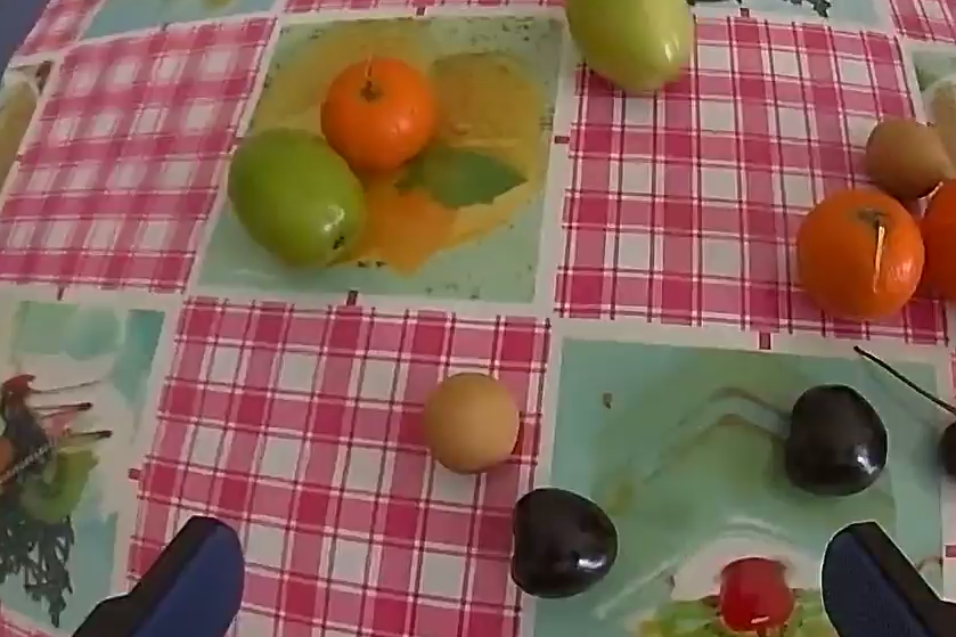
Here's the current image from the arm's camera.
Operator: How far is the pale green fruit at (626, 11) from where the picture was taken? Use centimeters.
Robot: About 20.7 cm
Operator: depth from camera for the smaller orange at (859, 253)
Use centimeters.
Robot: About 16.7 cm
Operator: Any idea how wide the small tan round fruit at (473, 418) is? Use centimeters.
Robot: About 2.4 cm
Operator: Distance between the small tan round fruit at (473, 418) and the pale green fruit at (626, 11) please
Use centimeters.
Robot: About 13.5 cm
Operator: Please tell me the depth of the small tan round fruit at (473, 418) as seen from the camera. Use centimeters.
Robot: About 17.2 cm
